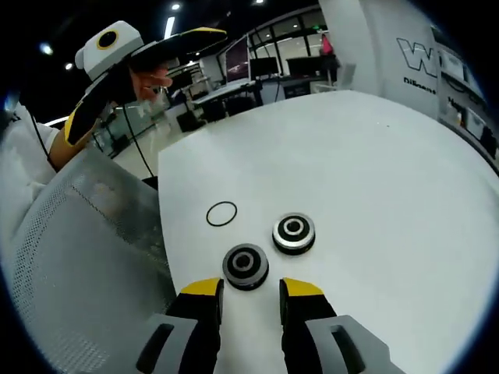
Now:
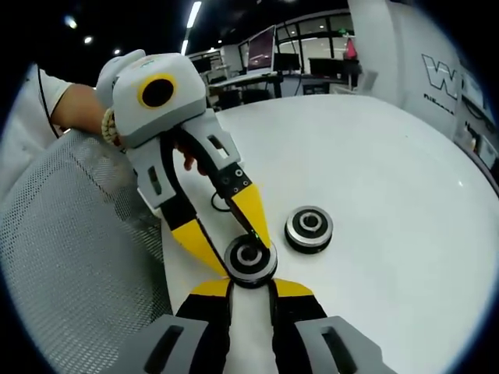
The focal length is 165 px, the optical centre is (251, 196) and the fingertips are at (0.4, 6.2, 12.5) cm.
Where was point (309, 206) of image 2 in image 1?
[293, 213]
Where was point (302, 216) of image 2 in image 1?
[286, 223]
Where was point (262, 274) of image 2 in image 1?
[256, 277]
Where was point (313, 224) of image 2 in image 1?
[296, 229]
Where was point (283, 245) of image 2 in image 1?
[272, 249]
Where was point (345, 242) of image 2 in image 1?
[330, 241]
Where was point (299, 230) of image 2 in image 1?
[283, 235]
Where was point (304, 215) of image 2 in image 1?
[287, 222]
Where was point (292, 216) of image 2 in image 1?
[277, 223]
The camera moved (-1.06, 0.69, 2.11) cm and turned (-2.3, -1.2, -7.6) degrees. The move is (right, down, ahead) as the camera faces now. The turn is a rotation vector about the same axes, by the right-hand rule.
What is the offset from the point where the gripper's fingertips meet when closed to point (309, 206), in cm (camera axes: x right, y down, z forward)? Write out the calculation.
Same point in image 1: (293, 213)
Lens distortion: too large to triangulate
Depth ~ 14.8 cm
Right of the camera ~ 5.5 cm
Down from the camera ~ 0.9 cm
From the fingertips = (right, down, depth) - fingertips = (5.5, 0.9, 14.8) - (0.4, 6.2, 12.5) = (5.1, -5.3, 2.3) cm
If I closed now, would that point be between the fingertips? no
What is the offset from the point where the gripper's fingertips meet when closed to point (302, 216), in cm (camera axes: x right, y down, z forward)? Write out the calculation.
Same point in image 1: (286, 223)
Lens distortion: too large to triangulate
Depth ~ 13.8 cm
Right of the camera = (x - centre x) * depth / focal length = (302 - 251) * 13.8 / 165 = 4.3 cm
Down from the camera = (y - centre y) * depth / focal length = (216 - 196) * 13.8 / 165 = 1.7 cm
From the fingertips = (right, down, depth) - fingertips = (4.3, 1.7, 13.8) - (0.4, 6.2, 12.5) = (3.9, -4.5, 1.3) cm
If I closed now, would that point be between the fingertips? no
